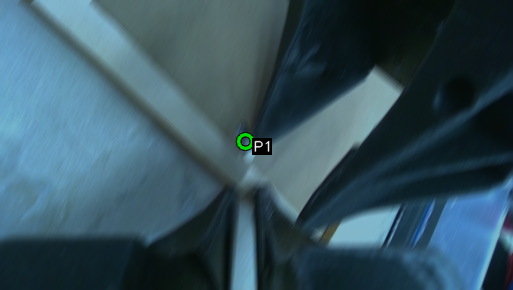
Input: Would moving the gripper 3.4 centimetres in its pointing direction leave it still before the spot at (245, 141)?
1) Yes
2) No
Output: 2
